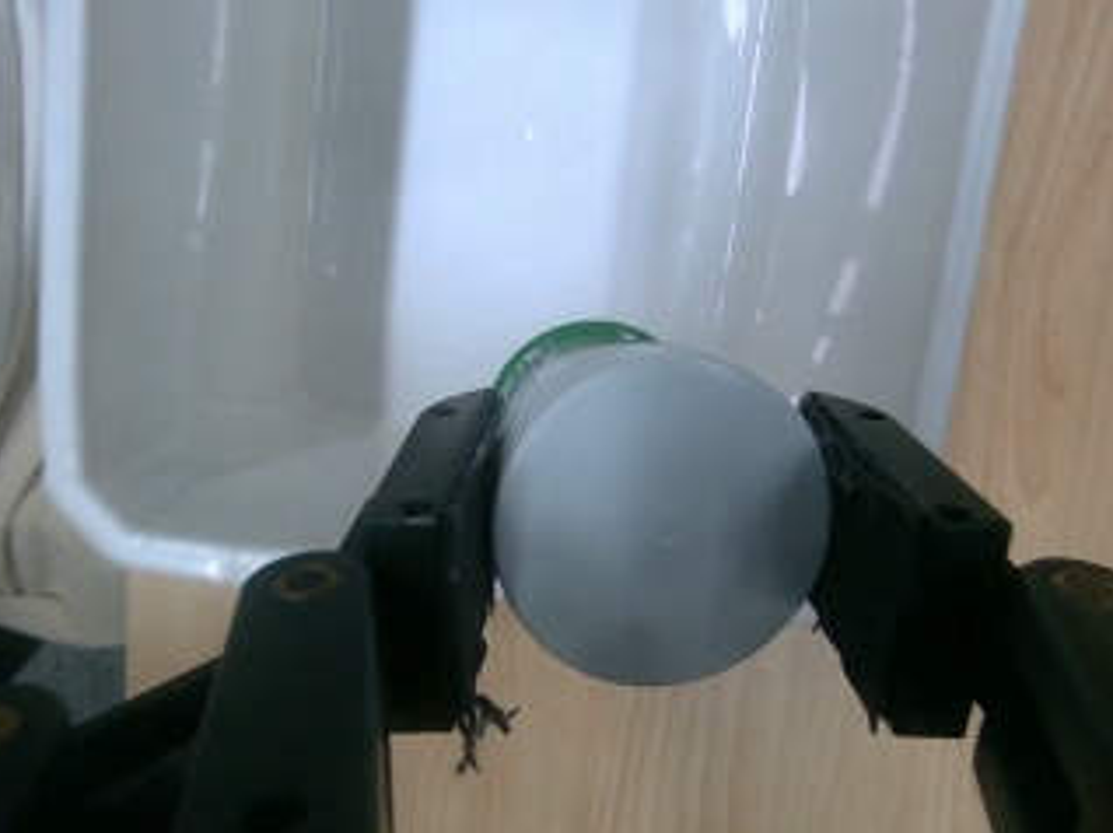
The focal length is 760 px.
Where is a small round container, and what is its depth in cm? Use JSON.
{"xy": [652, 526], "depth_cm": 8.7}
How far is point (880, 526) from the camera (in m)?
0.08
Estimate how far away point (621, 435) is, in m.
0.09
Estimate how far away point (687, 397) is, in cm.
8.6
